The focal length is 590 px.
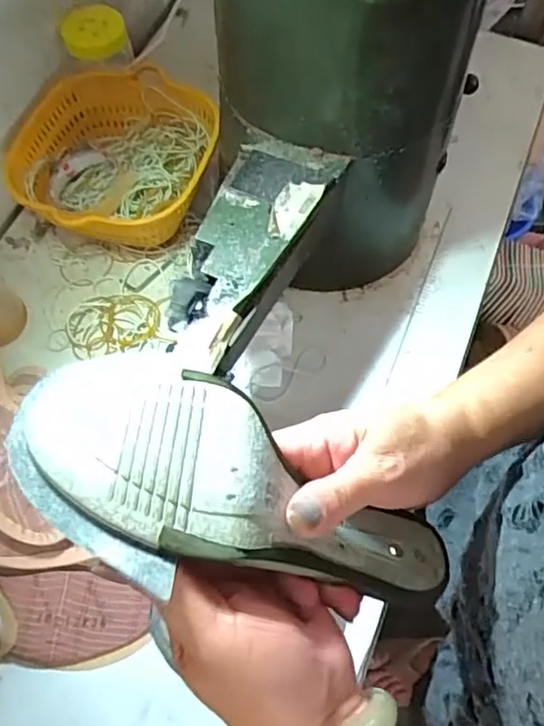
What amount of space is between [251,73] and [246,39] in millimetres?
30

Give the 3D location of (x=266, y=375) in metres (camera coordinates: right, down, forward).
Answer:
(-0.006, 0.013, 0.589)

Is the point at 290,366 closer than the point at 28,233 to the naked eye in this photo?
Yes

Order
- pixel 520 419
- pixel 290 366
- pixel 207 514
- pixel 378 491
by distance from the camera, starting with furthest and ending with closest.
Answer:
pixel 290 366 > pixel 520 419 > pixel 378 491 > pixel 207 514

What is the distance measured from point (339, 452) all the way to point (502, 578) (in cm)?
10.1

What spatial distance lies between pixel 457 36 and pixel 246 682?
0.43 metres

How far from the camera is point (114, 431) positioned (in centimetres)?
26.0

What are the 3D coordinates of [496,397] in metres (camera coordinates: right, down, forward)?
(0.119, 0.018, 0.312)

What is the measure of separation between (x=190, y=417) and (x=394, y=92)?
0.30m

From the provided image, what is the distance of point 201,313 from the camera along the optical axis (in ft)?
1.33

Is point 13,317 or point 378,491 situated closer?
point 378,491

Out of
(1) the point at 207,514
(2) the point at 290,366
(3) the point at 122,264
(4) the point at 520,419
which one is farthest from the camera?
(3) the point at 122,264

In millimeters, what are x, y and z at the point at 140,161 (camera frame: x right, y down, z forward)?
(-141, -216, 635)

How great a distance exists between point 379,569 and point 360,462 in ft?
0.21

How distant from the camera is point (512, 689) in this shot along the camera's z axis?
0.27 meters

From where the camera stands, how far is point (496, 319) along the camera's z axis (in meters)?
1.16

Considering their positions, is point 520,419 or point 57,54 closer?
point 520,419

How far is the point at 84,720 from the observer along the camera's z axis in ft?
1.52

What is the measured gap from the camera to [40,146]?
0.68 meters

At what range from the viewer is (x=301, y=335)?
610 millimetres

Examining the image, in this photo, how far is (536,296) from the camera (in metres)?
1.18

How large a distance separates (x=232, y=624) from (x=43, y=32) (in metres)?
0.66

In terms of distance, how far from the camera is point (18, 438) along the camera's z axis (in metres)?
0.27
